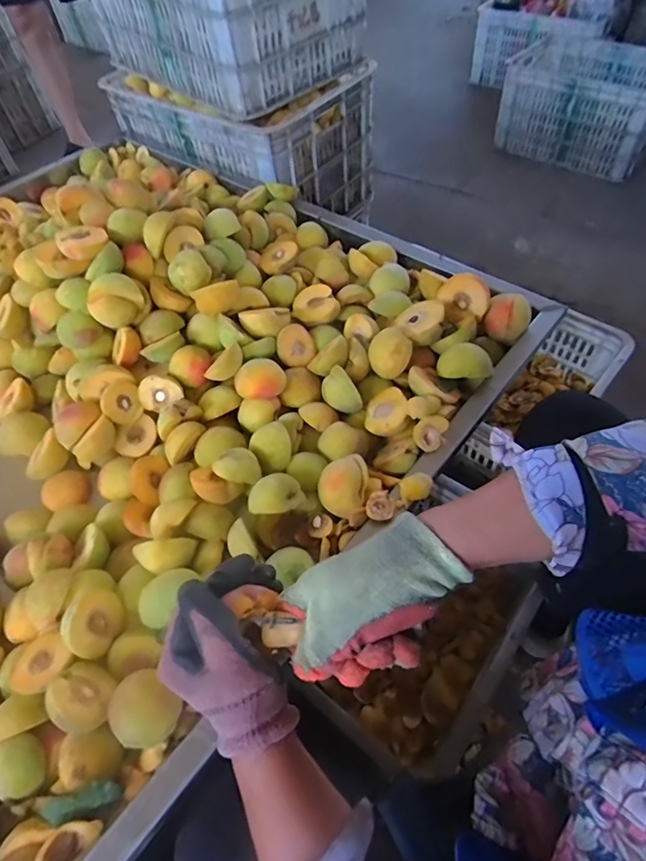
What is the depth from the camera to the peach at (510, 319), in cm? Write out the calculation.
Edges: (508, 293), (508, 345)
Physical span across the view: about 7.1 cm
Span in the image = 345 - 293 = 52 px
Focal length: about 480 px
Depth = focal length * physical span / span in the image = 480 * 7.1 / 52 = 65.5 cm
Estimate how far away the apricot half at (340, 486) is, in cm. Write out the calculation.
Edges: (347, 455), (347, 519)
Physical span across the view: about 6.9 cm
Span in the image = 519 - 455 = 64 px
Depth = focal length * physical span / span in the image = 480 * 6.9 / 64 = 51.8 cm
